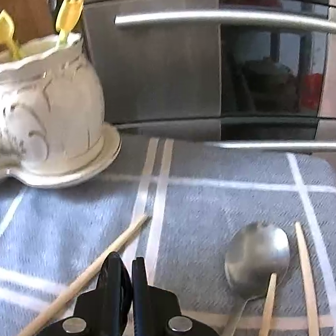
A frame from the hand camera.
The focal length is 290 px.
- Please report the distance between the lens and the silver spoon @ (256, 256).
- 16 cm.
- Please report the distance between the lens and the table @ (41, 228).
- 21 cm.
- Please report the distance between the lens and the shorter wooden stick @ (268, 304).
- 15 cm.
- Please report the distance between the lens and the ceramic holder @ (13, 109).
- 18 cm.
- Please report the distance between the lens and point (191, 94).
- 47 cm.
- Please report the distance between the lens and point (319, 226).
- 19 cm.
